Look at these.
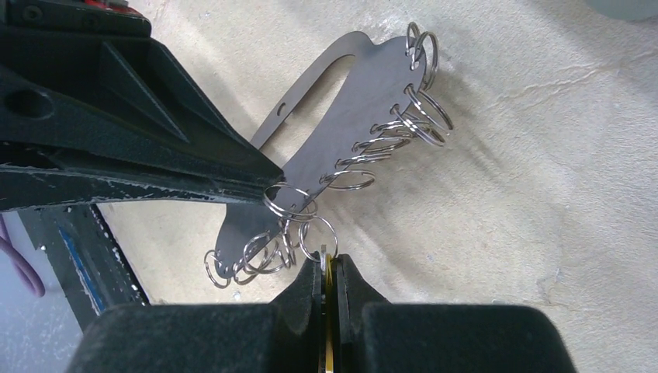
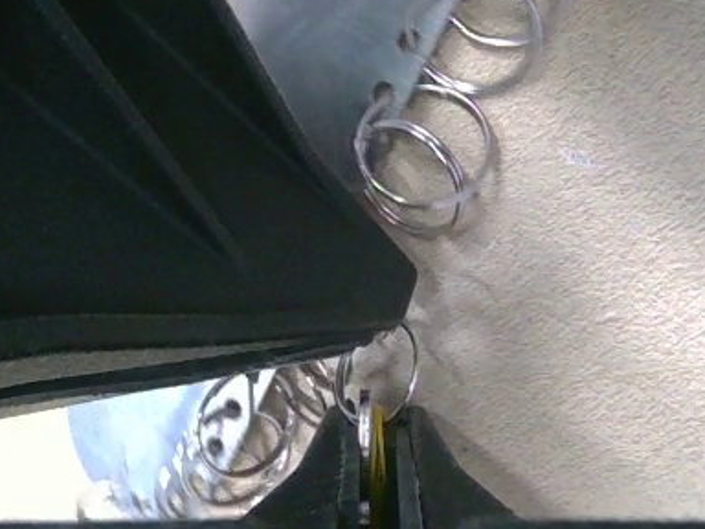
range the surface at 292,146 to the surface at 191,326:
34 millimetres
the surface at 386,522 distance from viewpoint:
85 millimetres
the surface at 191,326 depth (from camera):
98 millimetres
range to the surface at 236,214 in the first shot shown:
176 millimetres
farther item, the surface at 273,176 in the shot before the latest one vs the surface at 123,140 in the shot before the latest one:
the surface at 273,176 in the shot before the latest one
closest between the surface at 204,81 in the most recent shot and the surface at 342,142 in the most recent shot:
the surface at 204,81 in the most recent shot
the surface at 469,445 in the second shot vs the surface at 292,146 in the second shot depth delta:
31 millimetres
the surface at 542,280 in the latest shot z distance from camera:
137 millimetres
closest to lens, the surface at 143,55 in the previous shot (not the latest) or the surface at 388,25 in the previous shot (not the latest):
the surface at 143,55 in the previous shot (not the latest)
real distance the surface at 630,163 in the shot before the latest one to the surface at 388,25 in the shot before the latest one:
115 millimetres
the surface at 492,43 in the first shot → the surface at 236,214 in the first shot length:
144 millimetres
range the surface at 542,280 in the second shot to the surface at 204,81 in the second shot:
65 millimetres
